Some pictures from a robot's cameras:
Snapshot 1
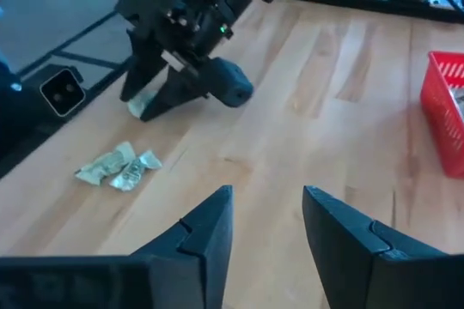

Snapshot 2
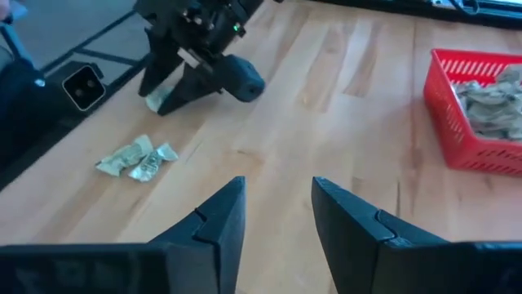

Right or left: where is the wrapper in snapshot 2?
left
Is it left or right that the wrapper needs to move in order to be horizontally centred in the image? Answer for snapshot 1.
right
